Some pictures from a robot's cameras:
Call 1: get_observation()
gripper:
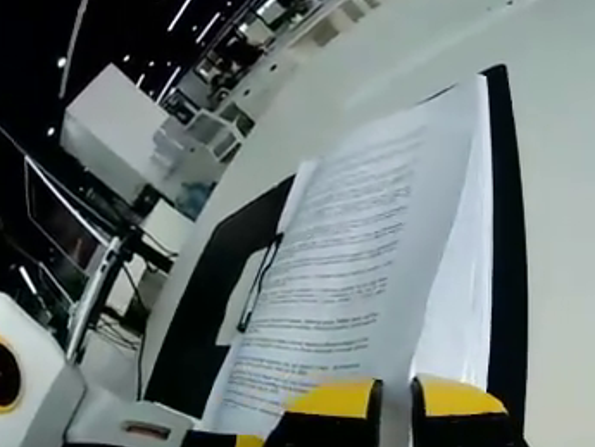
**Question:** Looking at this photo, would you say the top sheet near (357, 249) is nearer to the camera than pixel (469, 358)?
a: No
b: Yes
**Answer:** a

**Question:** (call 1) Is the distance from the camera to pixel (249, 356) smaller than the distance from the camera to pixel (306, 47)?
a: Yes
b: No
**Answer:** a

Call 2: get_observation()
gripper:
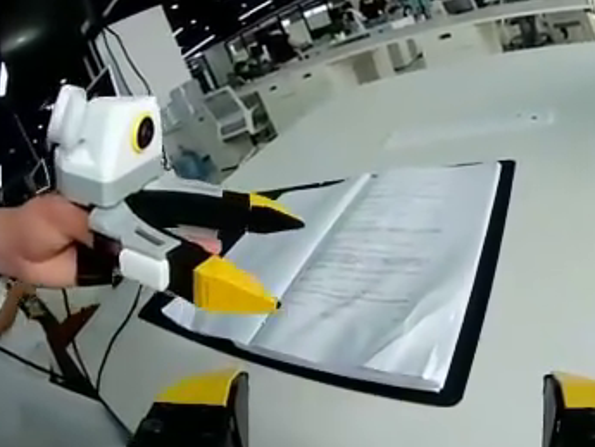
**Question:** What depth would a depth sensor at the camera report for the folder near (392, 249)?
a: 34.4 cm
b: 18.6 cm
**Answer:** a

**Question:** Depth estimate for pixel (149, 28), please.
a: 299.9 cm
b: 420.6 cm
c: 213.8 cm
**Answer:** b

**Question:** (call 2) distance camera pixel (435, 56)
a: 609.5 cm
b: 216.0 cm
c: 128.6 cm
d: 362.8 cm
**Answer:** b

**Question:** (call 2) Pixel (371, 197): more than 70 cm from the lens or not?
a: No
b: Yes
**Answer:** a

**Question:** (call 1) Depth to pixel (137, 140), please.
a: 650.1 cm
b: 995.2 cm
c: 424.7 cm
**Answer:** c

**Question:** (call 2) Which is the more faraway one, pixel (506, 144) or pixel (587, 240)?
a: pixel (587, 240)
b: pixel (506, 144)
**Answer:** b

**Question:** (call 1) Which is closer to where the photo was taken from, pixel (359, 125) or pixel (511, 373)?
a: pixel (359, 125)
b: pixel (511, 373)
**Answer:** b

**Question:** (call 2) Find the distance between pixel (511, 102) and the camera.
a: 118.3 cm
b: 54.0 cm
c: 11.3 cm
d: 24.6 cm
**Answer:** b

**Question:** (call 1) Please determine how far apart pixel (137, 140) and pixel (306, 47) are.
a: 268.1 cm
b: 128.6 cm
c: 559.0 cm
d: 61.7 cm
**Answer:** a

